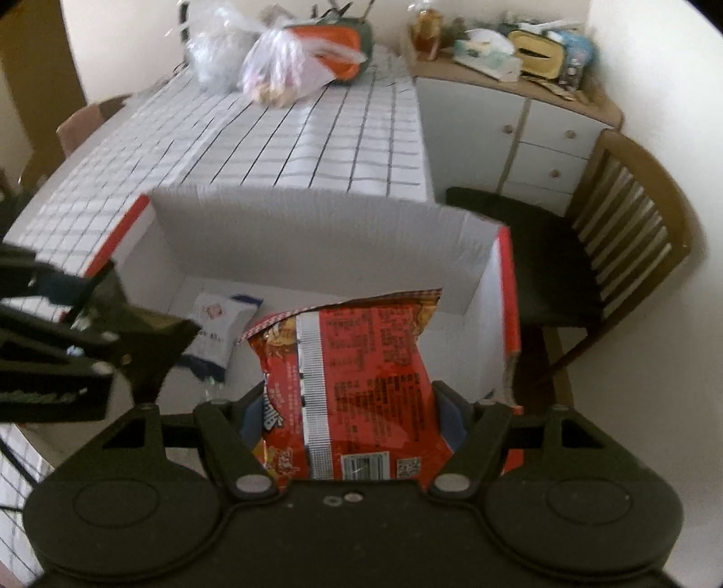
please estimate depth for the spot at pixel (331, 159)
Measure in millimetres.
About 411 mm.
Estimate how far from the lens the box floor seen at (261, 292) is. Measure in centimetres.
About 28.8 cm.
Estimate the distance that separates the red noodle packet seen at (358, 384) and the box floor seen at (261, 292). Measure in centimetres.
About 19.7 cm.
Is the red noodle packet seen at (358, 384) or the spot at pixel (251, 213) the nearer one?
The red noodle packet seen at (358, 384).
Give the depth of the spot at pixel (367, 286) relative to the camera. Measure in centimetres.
About 26.9 cm.
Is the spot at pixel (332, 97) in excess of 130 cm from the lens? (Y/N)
N.
